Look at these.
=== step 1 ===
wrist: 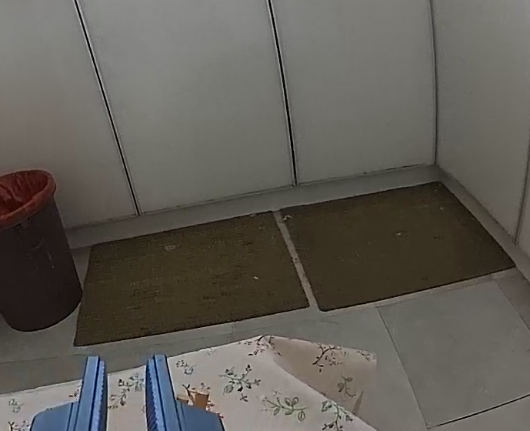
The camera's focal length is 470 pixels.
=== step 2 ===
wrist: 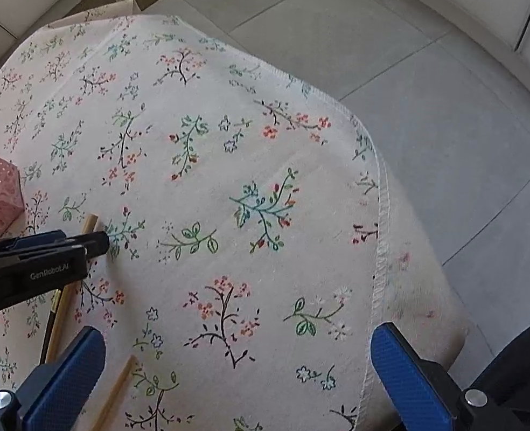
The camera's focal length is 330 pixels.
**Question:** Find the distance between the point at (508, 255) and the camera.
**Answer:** 39.4 centimetres.

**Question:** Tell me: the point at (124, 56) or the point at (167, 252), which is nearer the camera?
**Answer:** The point at (167, 252).

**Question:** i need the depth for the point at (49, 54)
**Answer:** 35.6 centimetres.

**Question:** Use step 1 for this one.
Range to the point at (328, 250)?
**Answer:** 111.3 centimetres.

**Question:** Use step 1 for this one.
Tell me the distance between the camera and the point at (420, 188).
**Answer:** 129.6 centimetres.

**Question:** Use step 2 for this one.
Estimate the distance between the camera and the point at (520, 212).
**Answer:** 40.2 centimetres.

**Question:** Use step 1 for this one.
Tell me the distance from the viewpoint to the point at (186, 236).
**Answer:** 121.8 centimetres.

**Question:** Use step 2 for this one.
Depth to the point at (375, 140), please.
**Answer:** 49.4 centimetres.

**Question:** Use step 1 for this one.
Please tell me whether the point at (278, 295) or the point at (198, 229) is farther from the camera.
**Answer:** The point at (198, 229).

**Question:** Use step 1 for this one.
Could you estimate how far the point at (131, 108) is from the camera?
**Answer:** 103.1 centimetres.

